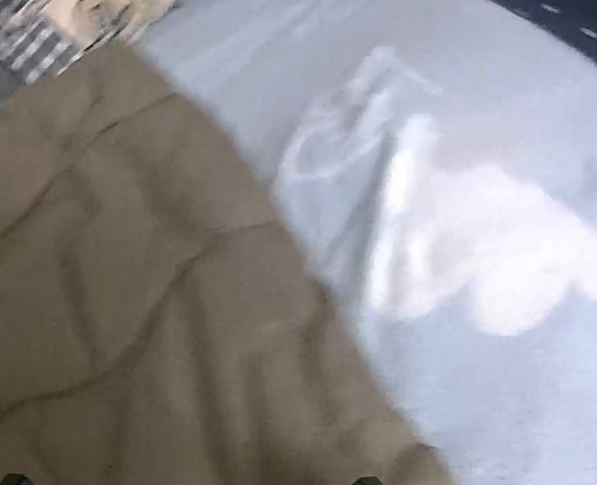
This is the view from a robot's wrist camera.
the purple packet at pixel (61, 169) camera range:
Not in frame
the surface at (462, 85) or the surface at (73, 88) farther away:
The surface at (462, 85)
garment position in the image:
(67, 372)
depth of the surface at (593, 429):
6.1 inches
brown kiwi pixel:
Not found
